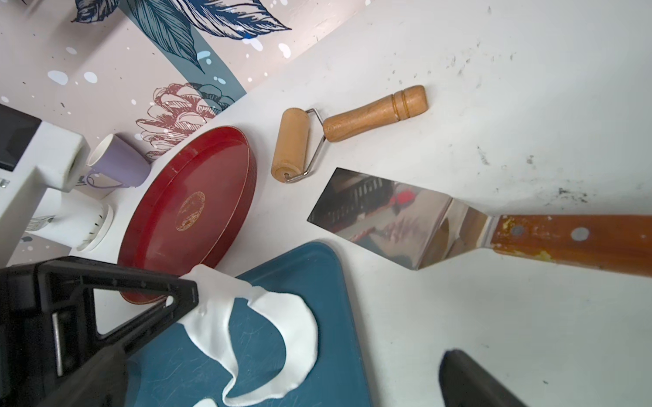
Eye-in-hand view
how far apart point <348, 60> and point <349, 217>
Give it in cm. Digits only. 26.3
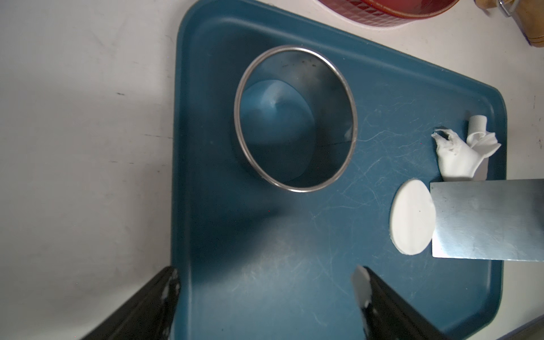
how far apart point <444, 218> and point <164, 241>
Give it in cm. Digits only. 25.7
